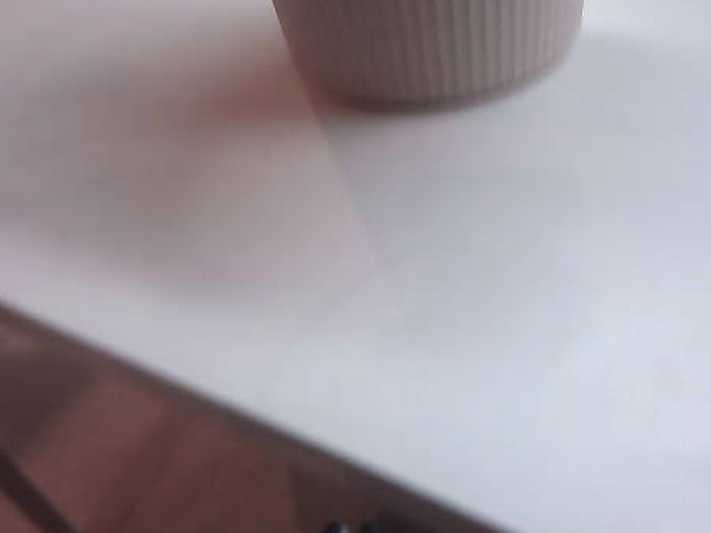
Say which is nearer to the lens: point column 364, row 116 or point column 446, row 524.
point column 446, row 524

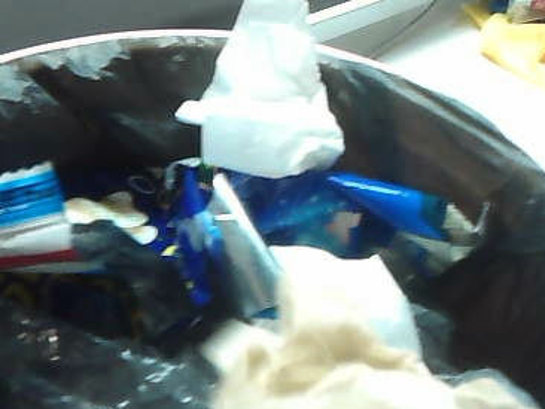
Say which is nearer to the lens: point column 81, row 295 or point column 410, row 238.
point column 81, row 295

